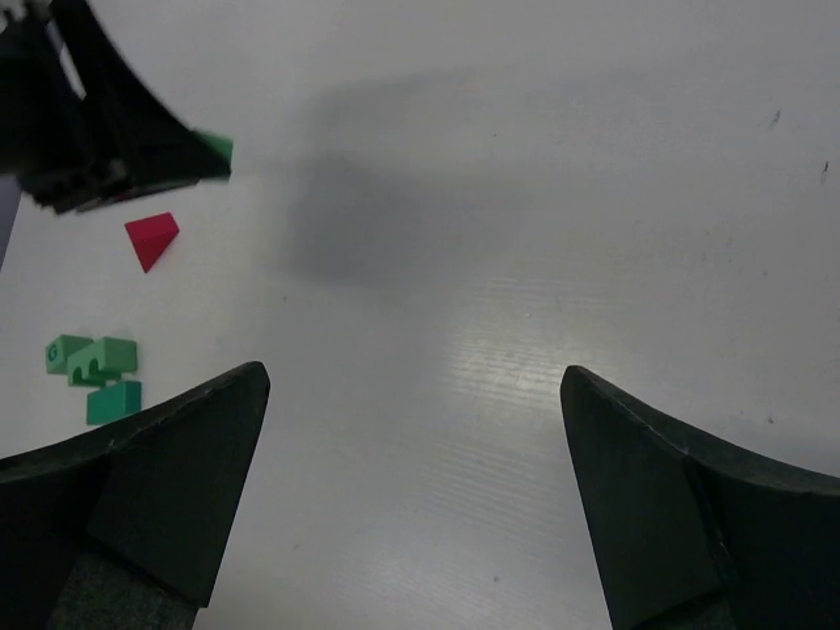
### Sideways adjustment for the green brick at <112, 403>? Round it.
Looks like 28 centimetres to the left.

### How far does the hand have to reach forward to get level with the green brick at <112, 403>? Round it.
Roughly 15 centimetres.

